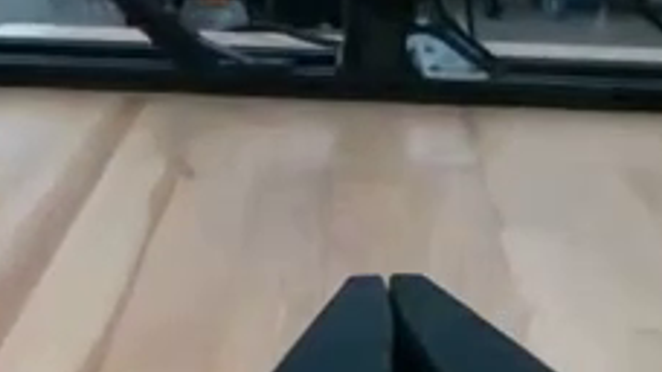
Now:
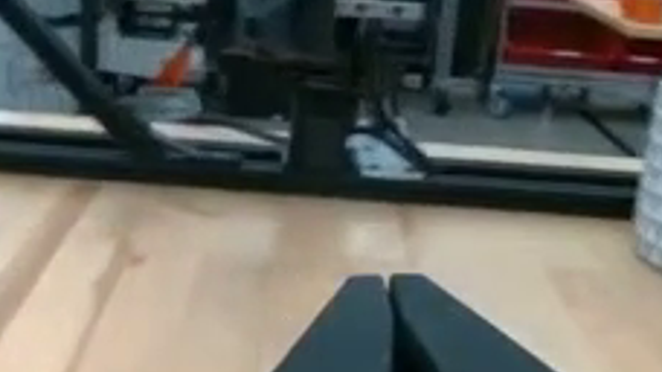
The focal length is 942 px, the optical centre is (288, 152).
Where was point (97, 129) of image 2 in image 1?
[142, 39]
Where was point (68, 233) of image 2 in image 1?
[117, 148]
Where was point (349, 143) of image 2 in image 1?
[409, 44]
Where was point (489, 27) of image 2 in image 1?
out of view
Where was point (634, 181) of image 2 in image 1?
out of view
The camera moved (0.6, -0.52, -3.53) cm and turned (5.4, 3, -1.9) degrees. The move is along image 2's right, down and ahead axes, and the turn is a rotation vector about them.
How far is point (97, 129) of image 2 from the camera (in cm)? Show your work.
Same point in image 1: (142, 39)
Lens distortion: small
With the camera's turn undone = (142, 39) rotated by (-5.4, -3, 1.9) degrees = (95, 122)
Disparity in y = 122 − 129 = -7 px, too small to triangulate
Estimated depth ≈ 82.0 cm
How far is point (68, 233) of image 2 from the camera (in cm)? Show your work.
Same point in image 1: (117, 148)
Lens distortion: small
With the camera's turn undone = (117, 148) rotated by (-5.4, -3, 1.9) degrees = (63, 231)
Disparity in x = 63 − 68 = -5 px, too small to triangulate
Estimated depth ≈ 64.6 cm
